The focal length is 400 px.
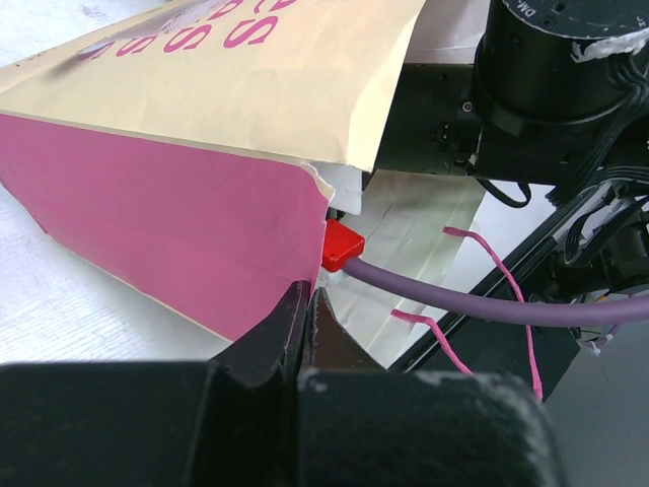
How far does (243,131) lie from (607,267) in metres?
0.492

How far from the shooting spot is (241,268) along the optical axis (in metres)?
0.154

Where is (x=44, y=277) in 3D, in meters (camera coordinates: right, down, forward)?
(-0.204, 0.021, 0.289)

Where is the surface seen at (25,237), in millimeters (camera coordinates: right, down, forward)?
(-219, -8, 292)

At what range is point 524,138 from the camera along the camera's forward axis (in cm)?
16.2

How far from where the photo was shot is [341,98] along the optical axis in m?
0.111

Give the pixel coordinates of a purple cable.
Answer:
(487, 302)

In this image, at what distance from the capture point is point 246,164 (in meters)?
0.119

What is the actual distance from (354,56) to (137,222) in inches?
4.71

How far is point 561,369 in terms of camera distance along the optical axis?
19.55 inches

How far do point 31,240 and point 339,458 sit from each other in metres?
0.342

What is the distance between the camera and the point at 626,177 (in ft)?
0.593

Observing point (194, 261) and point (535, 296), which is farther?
point (535, 296)

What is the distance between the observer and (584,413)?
492 mm

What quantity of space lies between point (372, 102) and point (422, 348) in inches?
13.85

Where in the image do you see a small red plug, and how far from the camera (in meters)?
(342,247), 0.139 meters

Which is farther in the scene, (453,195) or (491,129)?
(453,195)

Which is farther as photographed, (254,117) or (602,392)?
(602,392)

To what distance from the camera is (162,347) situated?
1.014 feet
